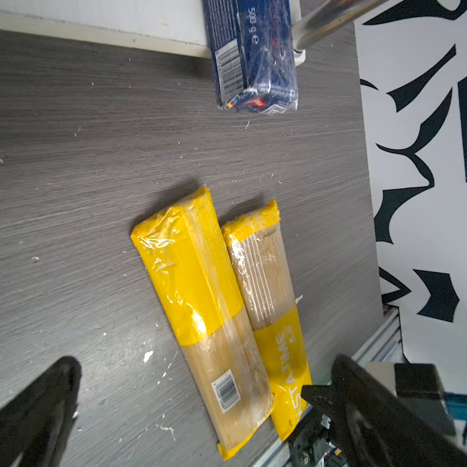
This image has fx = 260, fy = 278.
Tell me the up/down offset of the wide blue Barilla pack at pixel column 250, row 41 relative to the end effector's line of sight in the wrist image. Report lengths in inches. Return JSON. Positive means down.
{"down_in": -5}

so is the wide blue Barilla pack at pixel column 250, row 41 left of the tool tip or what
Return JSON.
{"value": false}

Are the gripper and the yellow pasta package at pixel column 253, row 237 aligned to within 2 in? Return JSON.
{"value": false}

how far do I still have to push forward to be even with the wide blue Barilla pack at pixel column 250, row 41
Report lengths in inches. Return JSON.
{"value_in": 7}

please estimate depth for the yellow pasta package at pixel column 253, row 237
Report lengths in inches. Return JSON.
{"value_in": 12}

